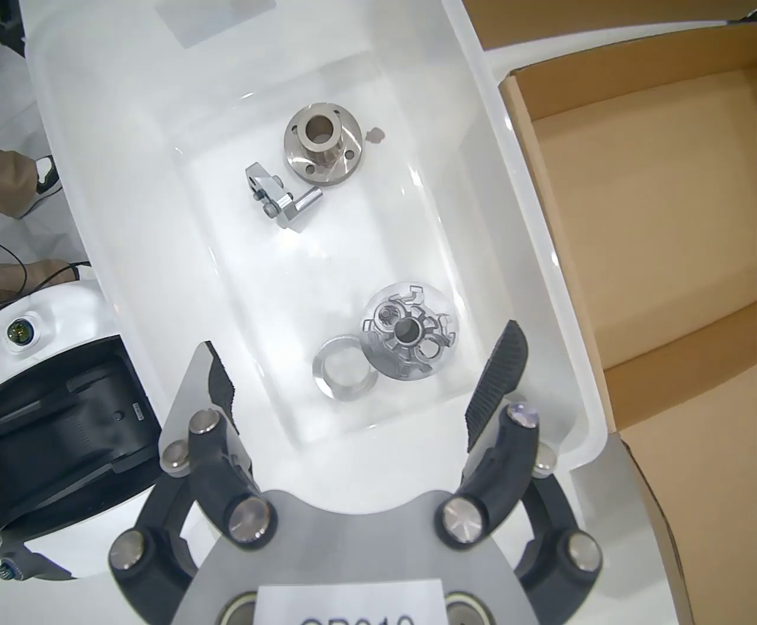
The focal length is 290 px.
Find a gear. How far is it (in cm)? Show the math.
Location: (408, 338)
Edge pixels: (362, 324), (456, 339)
Span in pixels = sqrt((456 - 362)^2 + (339 - 324)^2) = 95 px
True span ≈ 5.7 cm
Distance from the camera = focal length * true span / span in pixels = 290 * 5.7 / 95 = 17.4 cm
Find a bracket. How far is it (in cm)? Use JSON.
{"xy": [278, 199], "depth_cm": 19.6}
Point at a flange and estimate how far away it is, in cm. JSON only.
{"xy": [322, 144], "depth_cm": 19.2}
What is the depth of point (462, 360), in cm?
22.1
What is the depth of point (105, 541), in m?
0.437
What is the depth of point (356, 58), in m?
0.205
